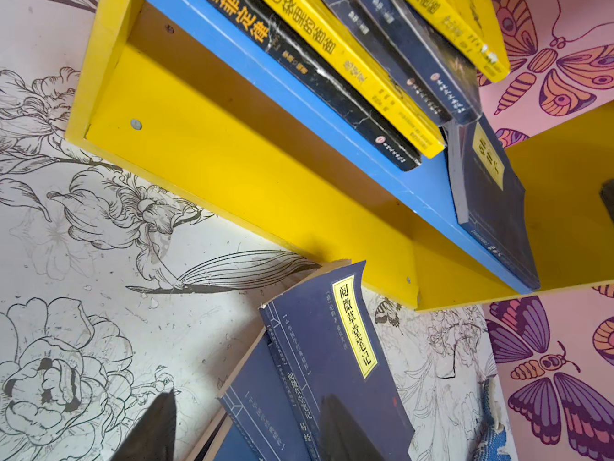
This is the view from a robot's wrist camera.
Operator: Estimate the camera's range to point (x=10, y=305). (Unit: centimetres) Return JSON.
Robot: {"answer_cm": 15.4}
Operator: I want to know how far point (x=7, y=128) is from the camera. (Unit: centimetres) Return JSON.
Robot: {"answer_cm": 17.8}
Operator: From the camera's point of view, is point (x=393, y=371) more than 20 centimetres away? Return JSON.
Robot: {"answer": true}
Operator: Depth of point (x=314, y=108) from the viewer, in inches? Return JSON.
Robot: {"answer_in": 7.6}
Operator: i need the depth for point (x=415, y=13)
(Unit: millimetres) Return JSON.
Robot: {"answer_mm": 190}
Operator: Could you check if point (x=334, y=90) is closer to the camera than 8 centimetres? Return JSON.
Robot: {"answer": false}
